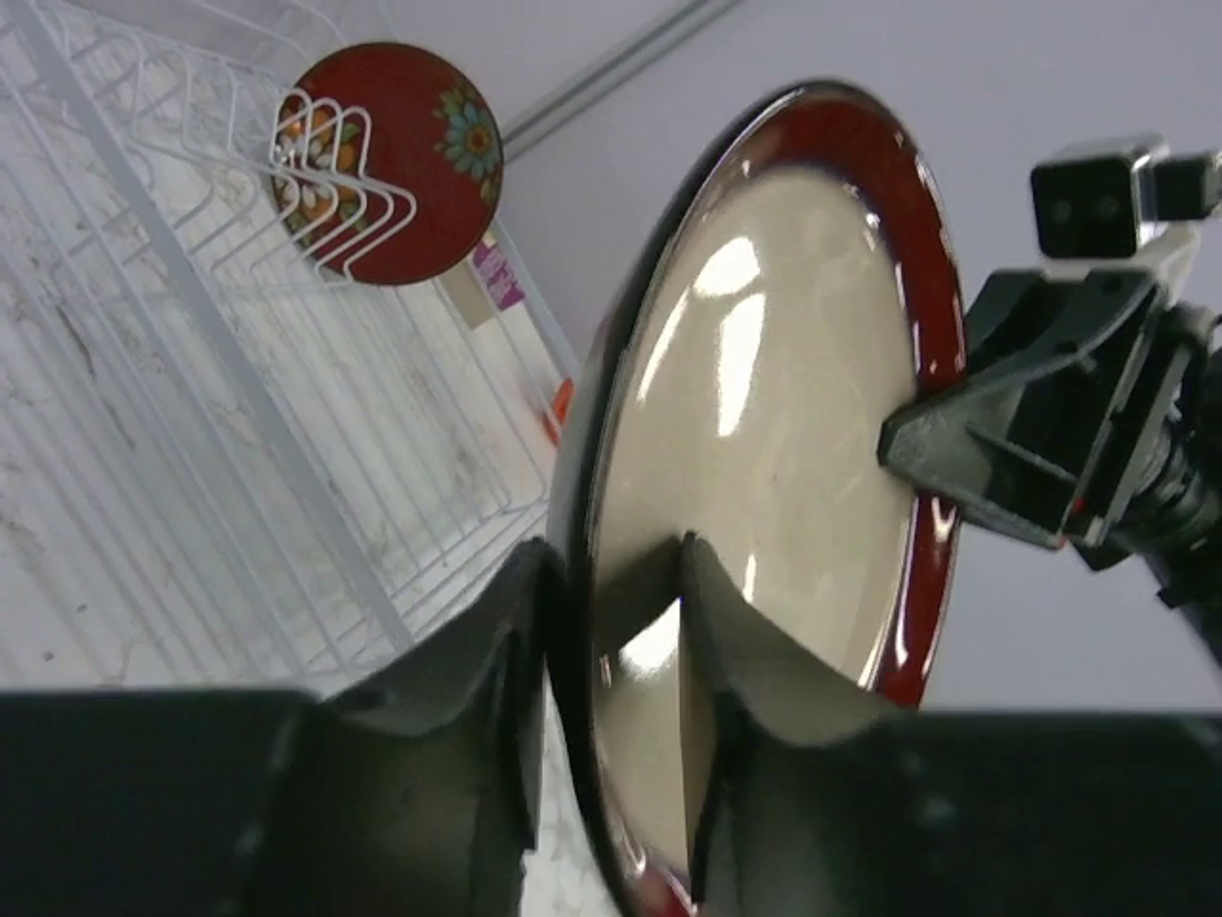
- For the red floral plate seen at (388, 138), is its width over 30cm?
- No
